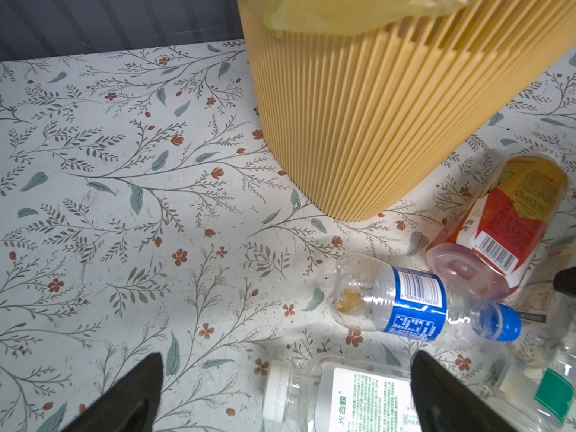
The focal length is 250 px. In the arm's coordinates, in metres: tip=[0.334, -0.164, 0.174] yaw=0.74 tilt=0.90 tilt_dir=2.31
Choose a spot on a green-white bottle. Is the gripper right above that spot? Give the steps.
Green-white bottle: at (365, 402)
Going straight down, the gripper lands at: (283, 356)
Error right in the picture ~ 0.062 m
Error up in the picture ~ -0.028 m
Picture right, in the arm's axes = (cos(yaw), sin(yaw)) = (cos(0.74), sin(0.74)) = (0.738, 0.674)
Picture up, in the arm's axes = (-sin(yaw), cos(yaw)) = (-0.674, 0.738)
Move = error right * picture right + error up * picture up = 0.062 * (0.738, 0.674) + (-0.028) * (-0.674, 0.738) = (0.065, 0.021) m
Target = tip + move = (0.334, -0.164) + (0.065, 0.021) = (0.399, -0.143) m
Length of the move = sqrt(0.065**2 + 0.021**2) = 0.068 m
Lined up (within 0.02 m)? 0.068 >= 0.02, so no
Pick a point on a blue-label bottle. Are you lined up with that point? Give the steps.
Blue-label bottle: at (407, 305)
Going straight down, the gripper lands at: (283, 356)
Error right in the picture ~ 0.099 m
Error up in the picture ~ 0.036 m
Picture right, in the arm's axes = (cos(yaw), sin(yaw)) = (cos(0.74), sin(0.74)) = (0.738, 0.674)
Picture up, in the arm's axes = (-sin(yaw), cos(yaw)) = (-0.674, 0.738)
Move = error right * picture right + error up * picture up = 0.099 * (0.738, 0.674) + 0.036 * (-0.674, 0.738) = (0.049, 0.093) m
Target = tip + move = (0.334, -0.164) + (0.049, 0.093) = (0.383, -0.071) m
Length of the move = sqrt(0.049**2 + 0.093**2) = 0.105 m
Lined up (within 0.02 m)? 0.105 >= 0.02, so no
